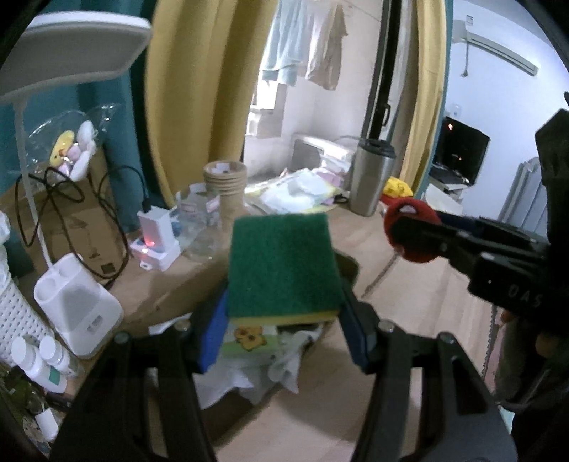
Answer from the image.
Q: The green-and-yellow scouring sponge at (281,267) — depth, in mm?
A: Roughly 112 mm from the viewpoint.
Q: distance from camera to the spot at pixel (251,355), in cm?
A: I'd say 14.9 cm.
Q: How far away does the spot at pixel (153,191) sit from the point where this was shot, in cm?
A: Its depth is about 35.4 cm.
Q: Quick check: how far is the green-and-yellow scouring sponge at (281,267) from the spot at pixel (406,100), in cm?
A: I'd say 99.3 cm.
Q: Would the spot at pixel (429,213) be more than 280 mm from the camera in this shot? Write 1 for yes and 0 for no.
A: 0
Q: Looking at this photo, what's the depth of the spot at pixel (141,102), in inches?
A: It's roughly 9.6 in from the lens.
